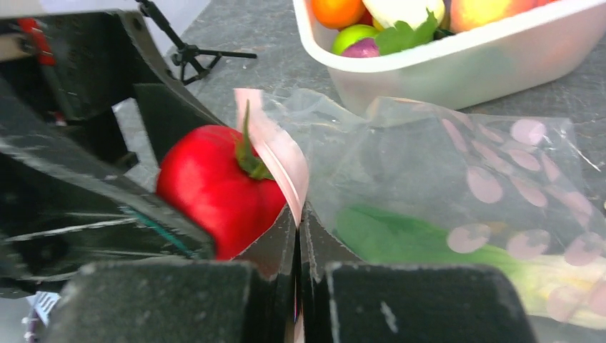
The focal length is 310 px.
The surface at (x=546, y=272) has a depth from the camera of 242 mm.
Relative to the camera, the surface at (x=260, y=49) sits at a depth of 576 mm.
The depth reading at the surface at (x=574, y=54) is 322 mm.
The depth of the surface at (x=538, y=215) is 266 mm.
